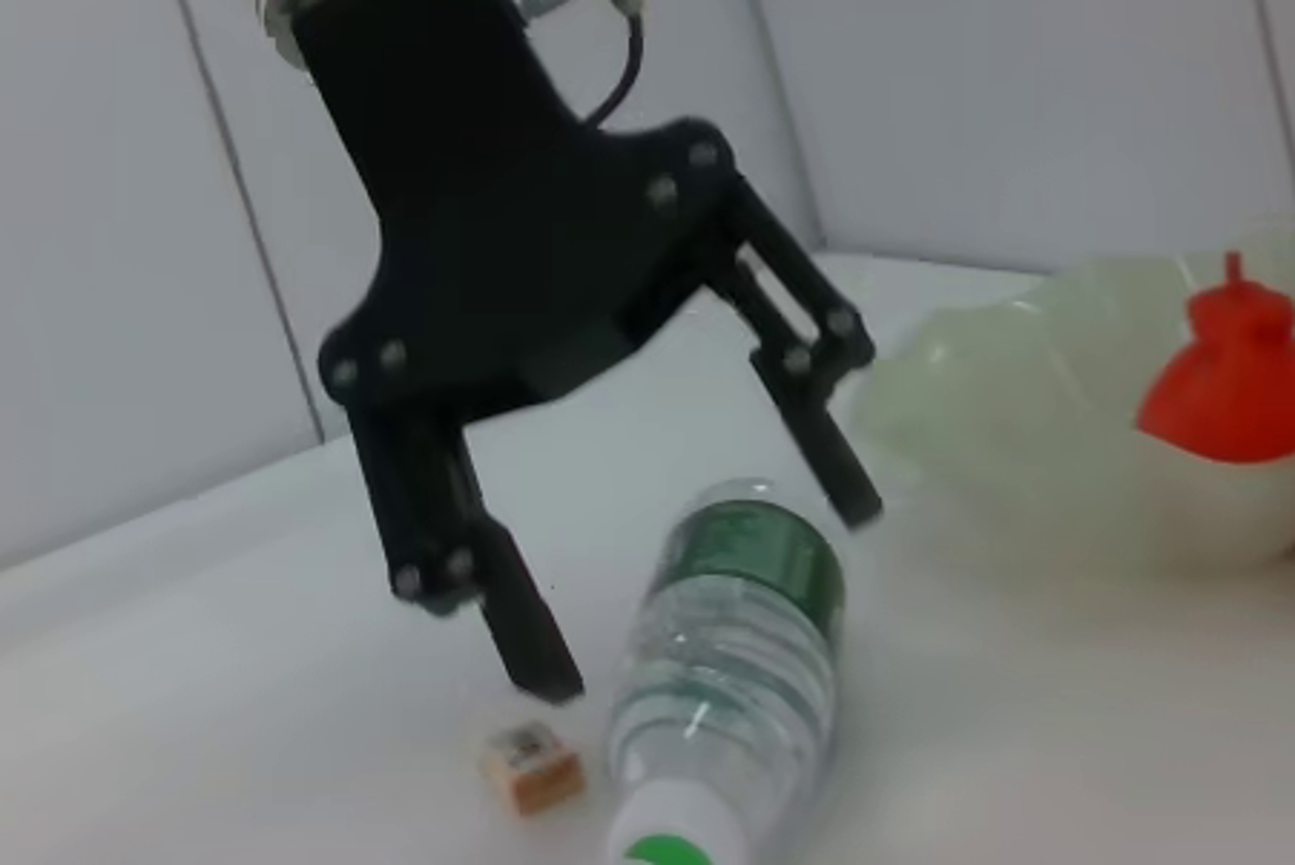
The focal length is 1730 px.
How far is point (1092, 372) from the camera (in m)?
0.666
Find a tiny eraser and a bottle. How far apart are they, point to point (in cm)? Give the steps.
Tiny eraser: at (535, 771), depth ≈ 50.4 cm
Bottle: at (727, 708), depth ≈ 43.4 cm
Offset across the image ≈ 6.3 cm
Depth offset = 50.4 - 43.4 = 7.0 cm
Straight-line distance = √(offset across the image² + depth offset²) = √(6.3² + 7.0²) = 9.4 cm
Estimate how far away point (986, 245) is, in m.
0.949
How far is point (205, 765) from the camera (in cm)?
59.9
